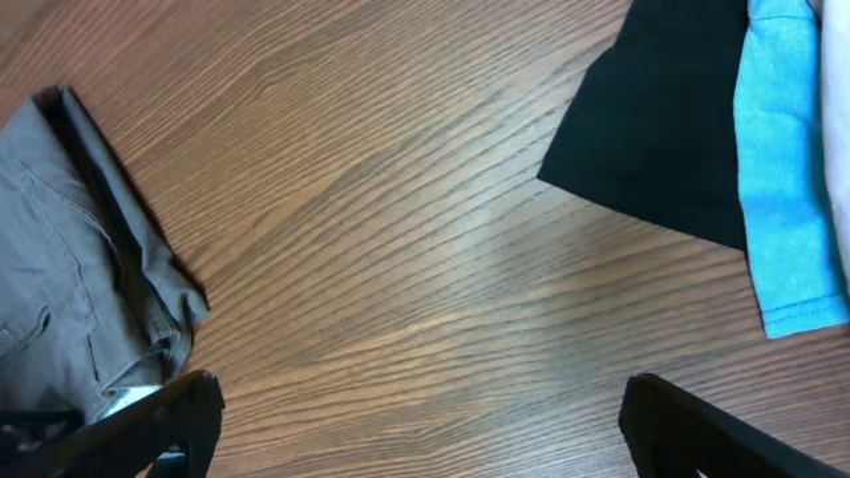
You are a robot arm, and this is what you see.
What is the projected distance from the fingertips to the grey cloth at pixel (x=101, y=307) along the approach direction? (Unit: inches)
9.5 inches
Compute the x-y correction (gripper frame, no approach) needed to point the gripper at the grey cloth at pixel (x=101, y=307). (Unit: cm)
left: 28.2 centimeters and down: 14.1 centimeters
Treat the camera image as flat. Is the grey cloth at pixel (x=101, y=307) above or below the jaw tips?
above
